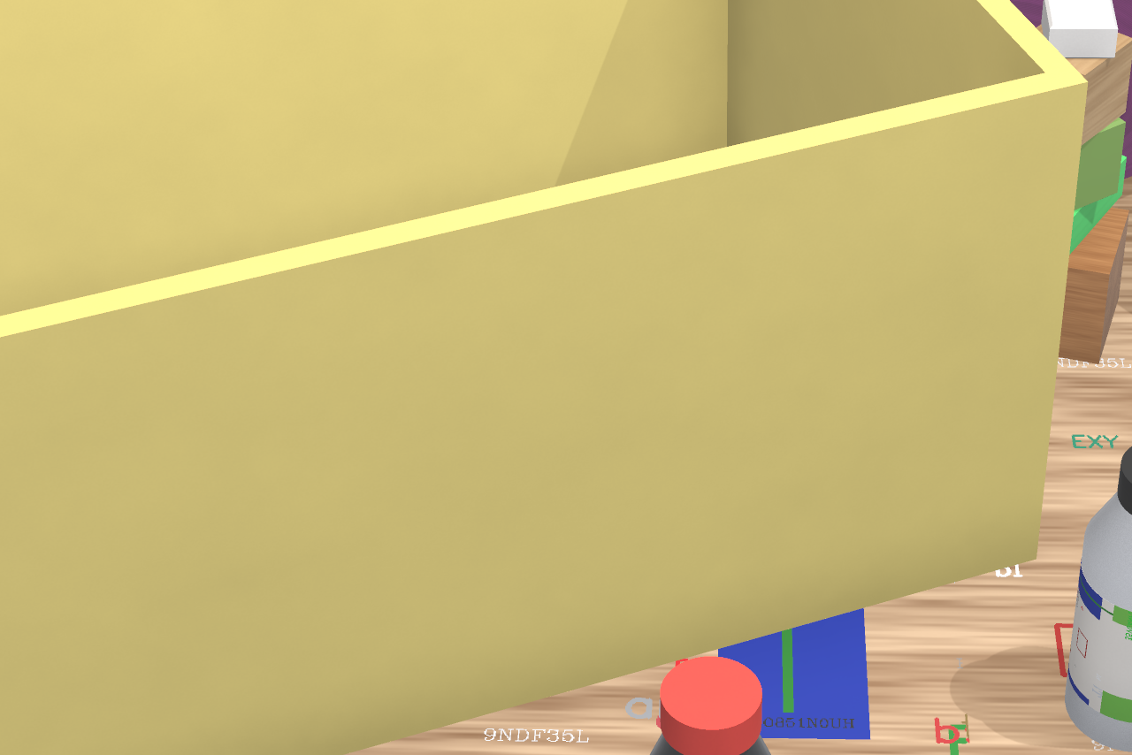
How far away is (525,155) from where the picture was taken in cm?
120.4

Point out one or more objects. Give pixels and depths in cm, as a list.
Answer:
- block [1081, 27]: 104.8 cm

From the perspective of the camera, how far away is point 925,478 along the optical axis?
991 mm

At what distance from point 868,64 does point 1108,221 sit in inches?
5.78

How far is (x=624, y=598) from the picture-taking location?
0.974 meters

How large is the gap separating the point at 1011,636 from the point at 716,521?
0.424ft

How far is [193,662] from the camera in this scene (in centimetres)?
91.8

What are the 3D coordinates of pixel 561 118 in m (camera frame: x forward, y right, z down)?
(1.199, -0.002, -0.117)

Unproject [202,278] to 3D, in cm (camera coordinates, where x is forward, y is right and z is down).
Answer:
(83.1, -11.3, -3.1)

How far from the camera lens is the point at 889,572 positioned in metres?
1.015

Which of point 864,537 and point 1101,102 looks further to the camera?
point 1101,102

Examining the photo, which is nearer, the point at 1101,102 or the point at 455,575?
the point at 455,575

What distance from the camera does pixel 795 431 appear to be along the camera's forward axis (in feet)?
3.126

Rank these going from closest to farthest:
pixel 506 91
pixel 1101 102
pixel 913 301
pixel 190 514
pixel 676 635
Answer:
pixel 190 514, pixel 913 301, pixel 676 635, pixel 1101 102, pixel 506 91

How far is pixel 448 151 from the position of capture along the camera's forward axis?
1188 millimetres

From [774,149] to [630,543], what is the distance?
163 millimetres

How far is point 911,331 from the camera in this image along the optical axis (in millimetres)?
943

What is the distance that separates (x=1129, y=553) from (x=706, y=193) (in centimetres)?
19.4
